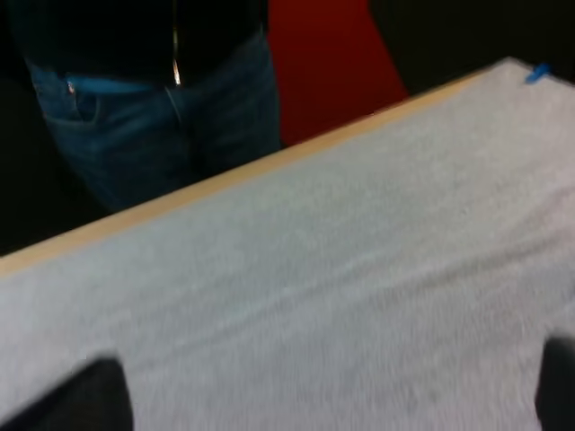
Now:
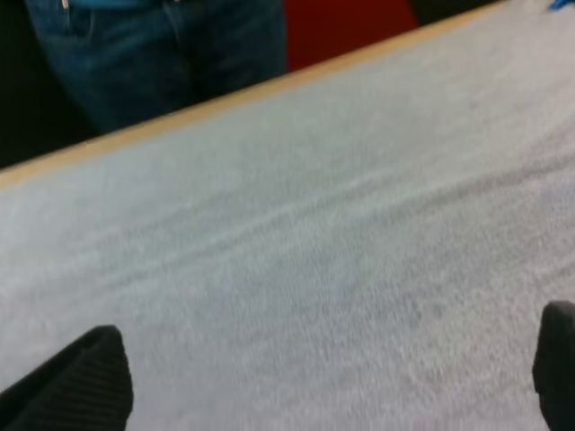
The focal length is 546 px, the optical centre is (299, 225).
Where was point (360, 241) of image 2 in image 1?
[358, 325]
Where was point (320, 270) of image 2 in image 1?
[322, 356]
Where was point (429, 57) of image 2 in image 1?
[414, 134]
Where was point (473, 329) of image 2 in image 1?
[465, 415]
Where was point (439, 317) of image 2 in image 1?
[434, 402]
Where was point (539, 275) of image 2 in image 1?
[524, 359]
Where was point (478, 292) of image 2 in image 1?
[469, 377]
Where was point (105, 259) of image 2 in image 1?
[117, 345]
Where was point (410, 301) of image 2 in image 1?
[406, 387]
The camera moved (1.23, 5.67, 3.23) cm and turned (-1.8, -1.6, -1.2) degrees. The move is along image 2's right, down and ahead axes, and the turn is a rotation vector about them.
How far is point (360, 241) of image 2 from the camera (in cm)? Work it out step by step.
In image 1: (358, 325)
Lens distortion: small
With the camera's turn undone = (358, 325) rotated by (1.8, 1.6, 1.2) degrees = (371, 309)
Disparity in y = 309 - 241 = 68 px
Pixels from centre = 309 - 225 = 84 px
Depth = (focal length * move down - pixels from centre * move ahead) / disparity = (546 * 5.67 - 84 * 3.23) / 68 = (3095.82 - 271.32) / 68 = 2824.5 / 68 = 41.5 cm
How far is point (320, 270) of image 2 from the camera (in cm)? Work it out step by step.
In image 1: (322, 356)
Lens distortion: small
With the camera's turn undone = (322, 356) rotated by (1.8, 1.6, 1.2) degrees = (335, 339)
Disparity in y = 339 - 270 = 69 px
Pixels from centre = 339 - 225 = 114 px
Depth = (focal length * move down - pixels from centre * move ahead) / disparity = (546 * 5.67 - 114 * 3.23) / 69 = (3095.82 - 368.22) / 69 = 2727.6 / 69 = 39.5 cm
